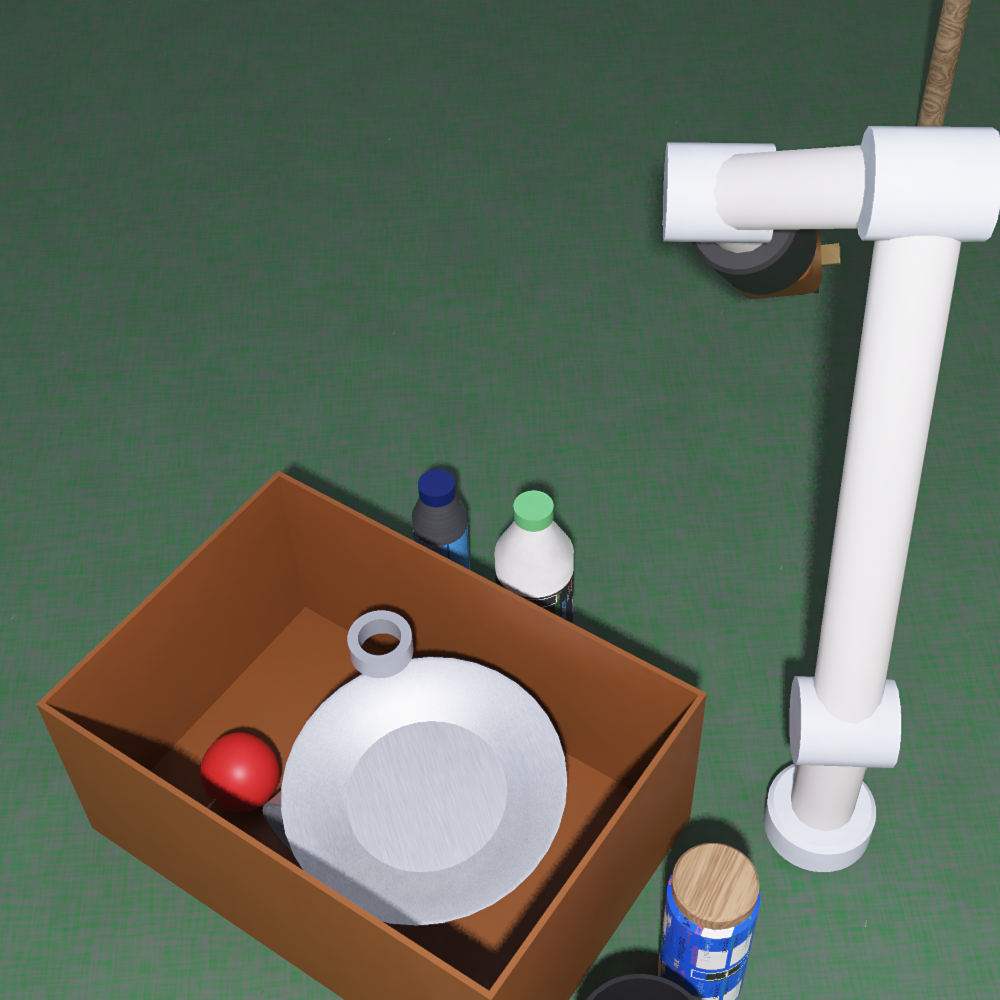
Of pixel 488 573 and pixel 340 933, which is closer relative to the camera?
pixel 340 933

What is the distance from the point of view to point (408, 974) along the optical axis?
0.957 meters

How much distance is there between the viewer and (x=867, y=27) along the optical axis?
74.36 inches

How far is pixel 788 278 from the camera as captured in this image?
1.063 metres

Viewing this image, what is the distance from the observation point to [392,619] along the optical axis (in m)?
1.129

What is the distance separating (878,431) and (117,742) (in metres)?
0.611

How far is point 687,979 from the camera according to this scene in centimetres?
101.9

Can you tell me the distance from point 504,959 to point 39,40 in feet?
4.467

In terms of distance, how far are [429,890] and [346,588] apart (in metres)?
0.290

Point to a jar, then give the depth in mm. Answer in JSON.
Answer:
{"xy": [709, 921], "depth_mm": 954}

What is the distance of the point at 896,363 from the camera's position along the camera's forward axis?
86.6 centimetres

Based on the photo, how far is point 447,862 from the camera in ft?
3.464

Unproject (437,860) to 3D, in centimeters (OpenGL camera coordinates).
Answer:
(-4.3, -25.1, -105.7)

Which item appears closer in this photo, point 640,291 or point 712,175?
point 712,175

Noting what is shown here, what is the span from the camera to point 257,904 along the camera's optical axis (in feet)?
3.442

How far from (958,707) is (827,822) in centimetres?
19.0

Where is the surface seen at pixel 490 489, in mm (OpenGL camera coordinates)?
(-9, 10, -1395)

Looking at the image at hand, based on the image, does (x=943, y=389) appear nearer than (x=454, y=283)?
Yes
